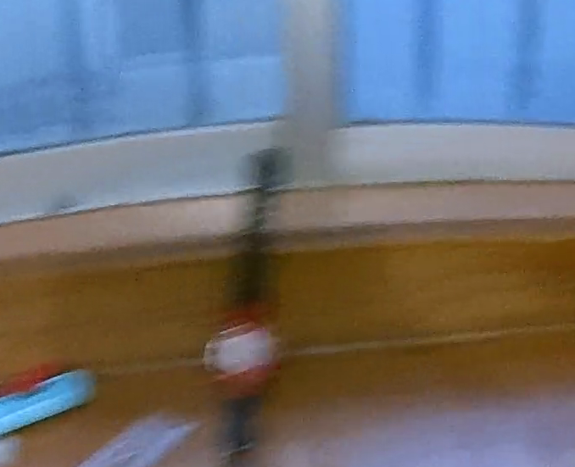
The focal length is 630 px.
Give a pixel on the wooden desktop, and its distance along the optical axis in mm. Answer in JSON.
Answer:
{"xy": [393, 465], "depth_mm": 353}

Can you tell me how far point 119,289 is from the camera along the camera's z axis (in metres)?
0.43

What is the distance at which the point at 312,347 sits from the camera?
1.517 feet

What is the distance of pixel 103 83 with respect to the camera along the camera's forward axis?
574mm

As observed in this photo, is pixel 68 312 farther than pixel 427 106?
No

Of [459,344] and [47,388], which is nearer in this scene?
[47,388]

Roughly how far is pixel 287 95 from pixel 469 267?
0.20m

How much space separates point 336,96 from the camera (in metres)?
0.51

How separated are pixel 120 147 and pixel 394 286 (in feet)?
0.88

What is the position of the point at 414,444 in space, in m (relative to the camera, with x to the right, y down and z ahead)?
(0.078, 0.128, 0.369)

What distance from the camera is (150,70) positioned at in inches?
21.71

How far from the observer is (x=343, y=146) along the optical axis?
1.720 ft

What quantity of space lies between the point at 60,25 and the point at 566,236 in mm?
500

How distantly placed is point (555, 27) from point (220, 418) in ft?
1.44

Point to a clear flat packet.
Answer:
(113, 465)

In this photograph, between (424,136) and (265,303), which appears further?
(424,136)

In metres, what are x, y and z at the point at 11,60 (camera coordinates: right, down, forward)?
(-0.279, -0.187, 0.594)

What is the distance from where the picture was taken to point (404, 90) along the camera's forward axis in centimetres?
53.3

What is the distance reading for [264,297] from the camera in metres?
0.44
